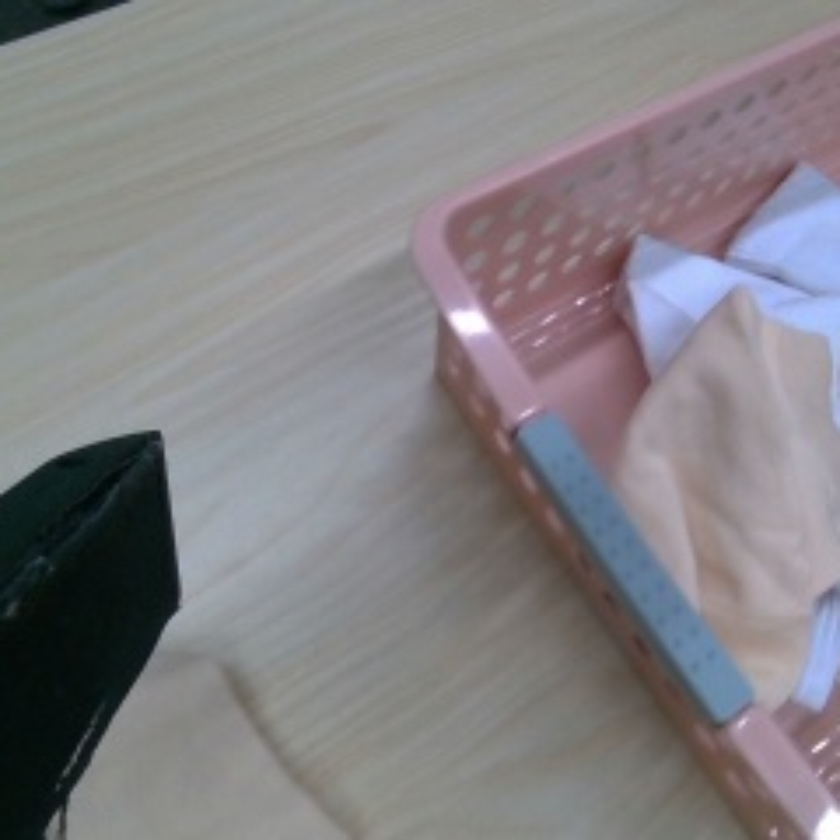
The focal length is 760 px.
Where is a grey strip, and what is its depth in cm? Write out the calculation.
Location: (677, 635)
Edge pixels: (528, 425), (733, 714)
Span in the image = sqrt((733 - 528)^2 + (714 - 425)^2) = 354 px
Physical span: about 7.8 cm
Distance = focal length * physical span / span in the image = 760 * 7.8 / 354 = 16.7 cm
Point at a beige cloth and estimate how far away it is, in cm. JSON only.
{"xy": [187, 778], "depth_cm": 22.0}
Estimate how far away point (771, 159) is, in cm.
30.4
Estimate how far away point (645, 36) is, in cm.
36.0
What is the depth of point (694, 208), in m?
0.297
